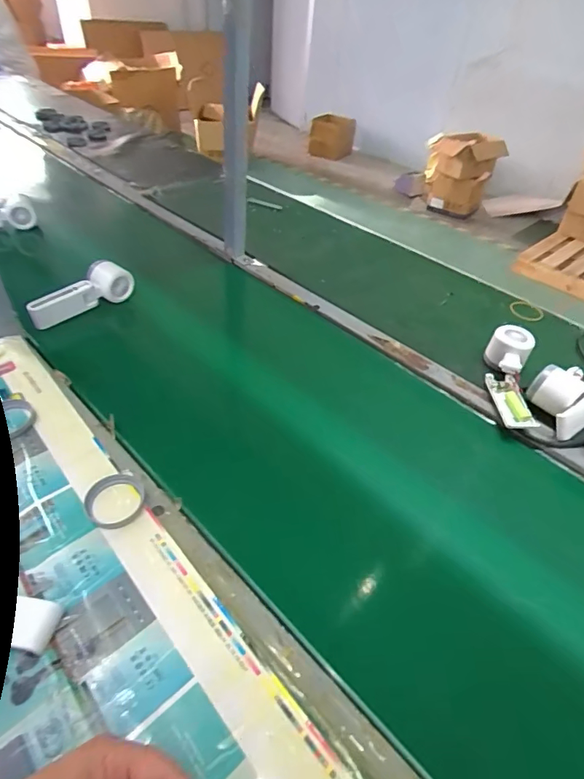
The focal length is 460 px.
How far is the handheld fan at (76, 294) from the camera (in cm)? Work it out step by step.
Edge pixels: (27, 311), (132, 274)
Actual size ≈ 18.0 cm
Size in pixels = √((132 − 27)² + (311 − 274)²) = 111 px
Distance from the camera = focal length × actual size / size in pixels = 460 × 18.0 / 111 = 74.6 cm
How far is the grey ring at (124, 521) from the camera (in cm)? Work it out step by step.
Edge pixels: (83, 500), (146, 500)
Actual size ≈ 6.5 cm
Size in pixels = 146 − 83 = 63 px
Distance from the camera = focal length × actual size / size in pixels = 460 × 6.5 / 63 = 47.5 cm
